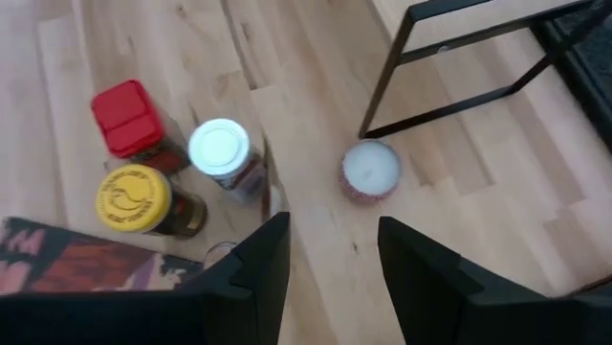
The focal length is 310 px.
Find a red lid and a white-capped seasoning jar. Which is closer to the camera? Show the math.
Red lid: pixel (126, 115), depth ≈ 26.1 cm
White-capped seasoning jar: pixel (224, 156), depth ≈ 22.5 cm
Depths: 22.5 < 26.1
Closer: white-capped seasoning jar
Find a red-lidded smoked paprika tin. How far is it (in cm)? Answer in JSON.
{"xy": [141, 142], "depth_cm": 25.7}
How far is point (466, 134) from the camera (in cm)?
35.0
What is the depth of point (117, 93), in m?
0.27
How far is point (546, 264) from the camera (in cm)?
31.3
